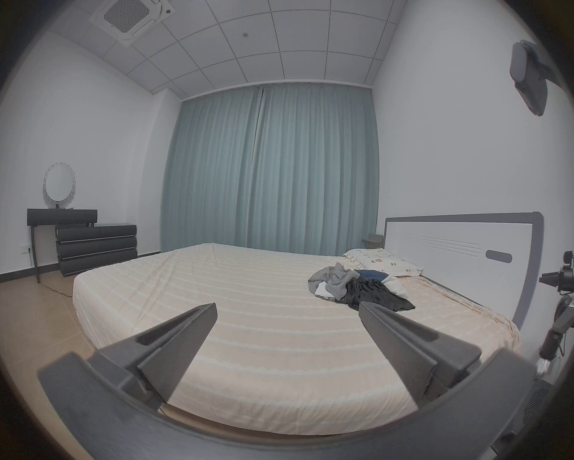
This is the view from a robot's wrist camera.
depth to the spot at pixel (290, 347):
0.36 m
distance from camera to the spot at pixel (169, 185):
2.18 m
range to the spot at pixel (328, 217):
1.91 m
